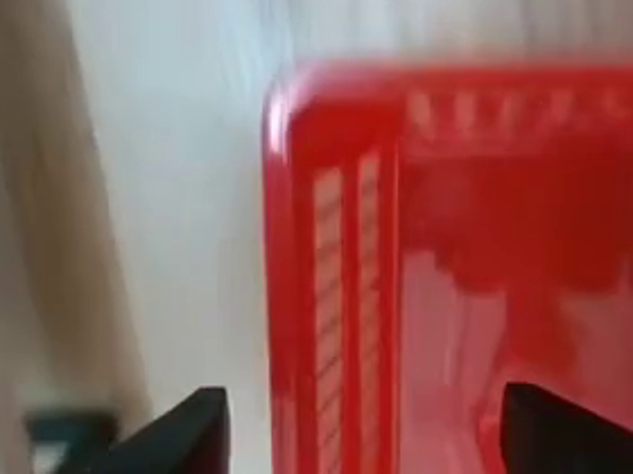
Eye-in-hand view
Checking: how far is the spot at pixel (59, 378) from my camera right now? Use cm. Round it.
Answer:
19 centimetres
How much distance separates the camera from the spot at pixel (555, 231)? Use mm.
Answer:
158 millimetres
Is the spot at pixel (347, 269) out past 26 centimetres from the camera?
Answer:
no
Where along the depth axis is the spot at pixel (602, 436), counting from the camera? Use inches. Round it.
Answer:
3 inches
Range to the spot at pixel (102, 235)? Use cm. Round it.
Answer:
18 centimetres
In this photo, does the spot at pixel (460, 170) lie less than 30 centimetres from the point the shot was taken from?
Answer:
yes
